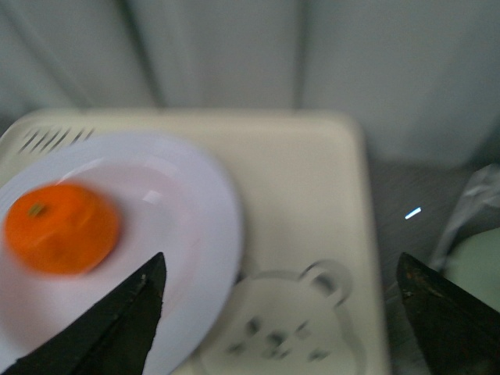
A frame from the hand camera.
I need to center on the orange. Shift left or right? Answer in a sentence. Relative to the end effector, the orange falls on the left.
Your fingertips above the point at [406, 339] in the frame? Yes.
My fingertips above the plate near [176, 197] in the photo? No.
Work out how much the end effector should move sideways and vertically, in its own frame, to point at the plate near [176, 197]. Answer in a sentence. The alignment correction needed for the plate near [176, 197] in gripper coordinates is 75 mm to the left and 75 mm down.
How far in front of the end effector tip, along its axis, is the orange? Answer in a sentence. The forward offset of the orange from the gripper's fingertips along the gripper's axis is 91 mm.
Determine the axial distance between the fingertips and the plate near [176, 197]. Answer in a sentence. Depth-wise, along the approach, the plate near [176, 197] lies in front of the fingers by 163 mm.
